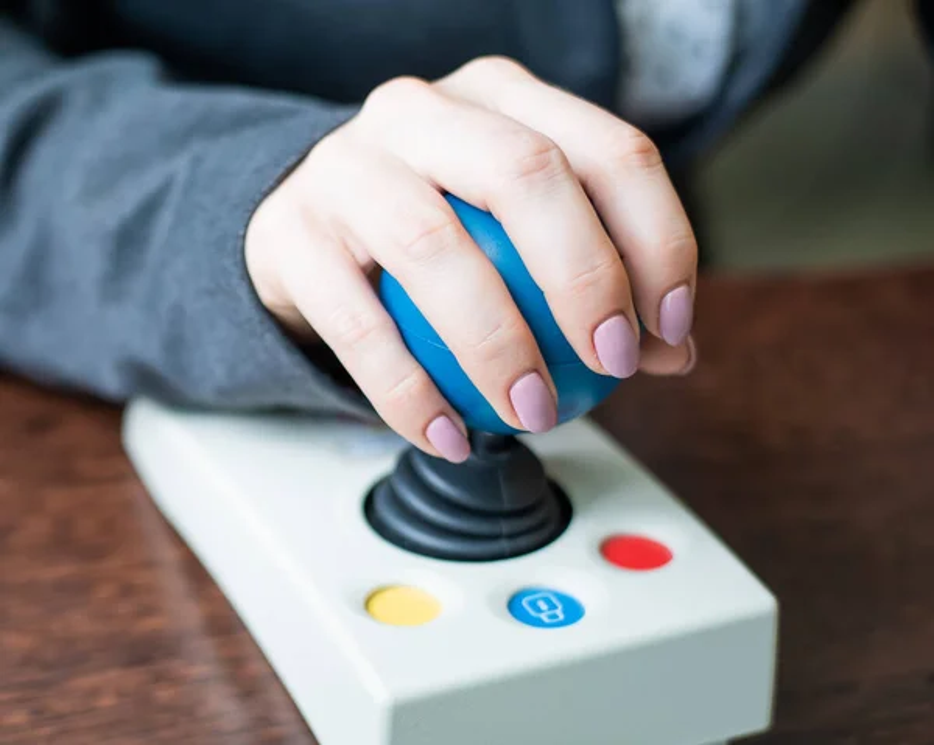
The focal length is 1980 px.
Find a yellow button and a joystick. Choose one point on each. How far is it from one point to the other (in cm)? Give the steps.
Yellow button: pixel (402, 605), depth ~ 50.8 cm
Joystick: pixel (498, 461), depth ~ 54.1 cm
Offset in the image plane ~ 4.4 cm
Depth offset = 54.1 - 50.8 = 3.3 cm
Straight-line distance = sqrt(offset in the image plane**2 + depth offset**2) = sqrt(4.4**2 + 3.3**2) = 5.5 cm
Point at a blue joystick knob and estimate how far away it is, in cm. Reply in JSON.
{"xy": [530, 307], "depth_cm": 49.1}
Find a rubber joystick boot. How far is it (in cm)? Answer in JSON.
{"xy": [470, 503], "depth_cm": 53.5}
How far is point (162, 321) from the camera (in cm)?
60.9
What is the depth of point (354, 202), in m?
0.52
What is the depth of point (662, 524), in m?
0.55
